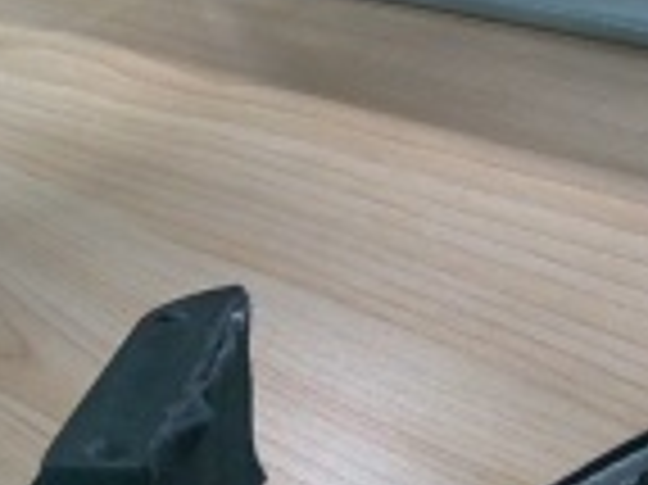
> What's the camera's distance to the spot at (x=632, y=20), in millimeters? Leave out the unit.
314
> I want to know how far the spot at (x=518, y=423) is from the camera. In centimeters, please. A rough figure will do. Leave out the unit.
22
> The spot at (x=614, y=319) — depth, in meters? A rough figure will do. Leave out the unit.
0.23
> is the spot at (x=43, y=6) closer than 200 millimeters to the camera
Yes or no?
No
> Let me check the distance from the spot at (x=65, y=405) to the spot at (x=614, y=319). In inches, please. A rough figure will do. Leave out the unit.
6
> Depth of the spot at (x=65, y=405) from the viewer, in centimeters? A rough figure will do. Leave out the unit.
27
